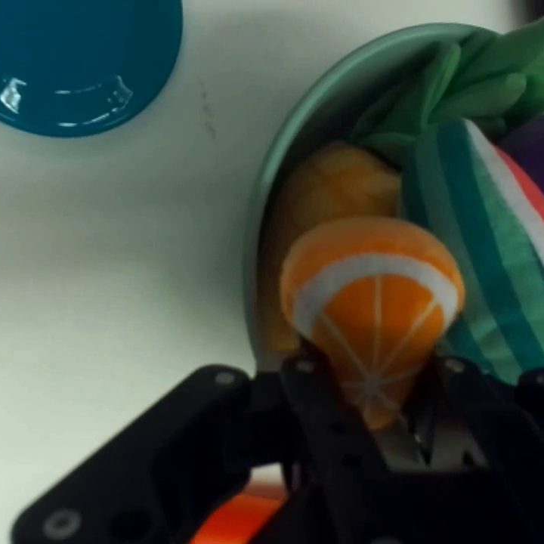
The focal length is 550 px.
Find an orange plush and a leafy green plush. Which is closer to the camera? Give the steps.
Orange plush: pixel (372, 295), depth ≈ 13.1 cm
Leafy green plush: pixel (485, 87), depth ≈ 19.2 cm
Comparison: 13.1 < 19.2
Closer to the camera: orange plush
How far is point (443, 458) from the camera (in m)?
0.12
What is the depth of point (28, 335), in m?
0.23
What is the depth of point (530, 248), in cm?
15.1
